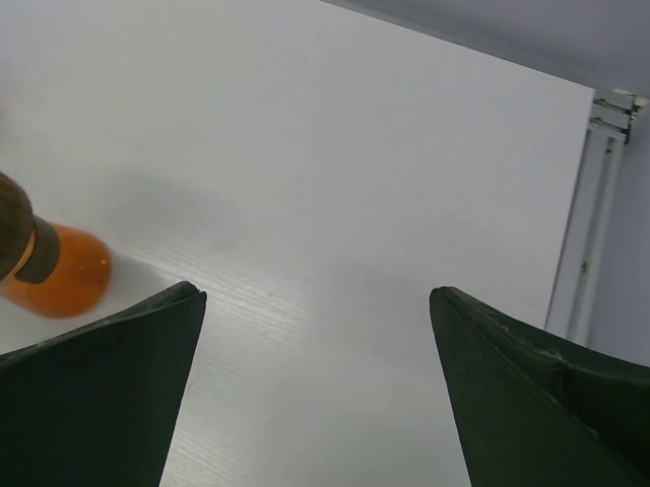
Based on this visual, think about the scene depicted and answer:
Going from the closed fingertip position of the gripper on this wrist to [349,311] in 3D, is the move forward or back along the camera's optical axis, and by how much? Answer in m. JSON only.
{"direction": "forward", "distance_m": 0.243}

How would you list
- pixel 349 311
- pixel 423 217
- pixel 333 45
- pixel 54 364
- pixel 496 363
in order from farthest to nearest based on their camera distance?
1. pixel 333 45
2. pixel 423 217
3. pixel 349 311
4. pixel 496 363
5. pixel 54 364

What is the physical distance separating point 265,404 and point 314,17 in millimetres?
459

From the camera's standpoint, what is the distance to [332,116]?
46.0cm

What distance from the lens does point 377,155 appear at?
44.5 centimetres

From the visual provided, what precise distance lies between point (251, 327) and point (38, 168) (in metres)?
0.296

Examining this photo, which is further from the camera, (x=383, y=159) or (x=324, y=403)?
(x=383, y=159)

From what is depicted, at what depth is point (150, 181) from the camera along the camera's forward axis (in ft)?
1.412

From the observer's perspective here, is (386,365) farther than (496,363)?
Yes

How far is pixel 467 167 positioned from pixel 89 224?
0.412m

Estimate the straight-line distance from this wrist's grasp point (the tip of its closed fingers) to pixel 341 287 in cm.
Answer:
25.2

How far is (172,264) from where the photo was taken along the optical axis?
0.403 metres

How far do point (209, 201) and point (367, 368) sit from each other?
23.5 cm

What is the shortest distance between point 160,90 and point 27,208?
0.809ft

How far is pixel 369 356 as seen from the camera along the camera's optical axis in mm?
379

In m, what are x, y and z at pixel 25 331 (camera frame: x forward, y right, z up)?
(0.380, -0.286, -0.088)

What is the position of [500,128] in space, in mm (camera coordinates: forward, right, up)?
(460, 206, 130)

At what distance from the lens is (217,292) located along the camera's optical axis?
395 millimetres

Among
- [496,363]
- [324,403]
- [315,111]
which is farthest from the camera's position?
[315,111]

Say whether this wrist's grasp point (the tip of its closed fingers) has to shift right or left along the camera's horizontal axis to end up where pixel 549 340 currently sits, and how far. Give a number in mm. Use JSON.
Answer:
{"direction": "right", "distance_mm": 54}

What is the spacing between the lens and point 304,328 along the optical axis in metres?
0.386

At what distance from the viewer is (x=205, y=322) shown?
15.18 inches

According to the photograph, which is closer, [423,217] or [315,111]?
[423,217]

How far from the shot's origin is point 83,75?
18.52 inches

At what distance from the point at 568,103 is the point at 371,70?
0.785 ft

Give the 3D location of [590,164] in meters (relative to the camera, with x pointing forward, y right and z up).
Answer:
(0.467, 0.317, 0.089)

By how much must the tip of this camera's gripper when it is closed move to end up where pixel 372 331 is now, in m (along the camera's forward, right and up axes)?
(0.237, 0.051, -0.070)
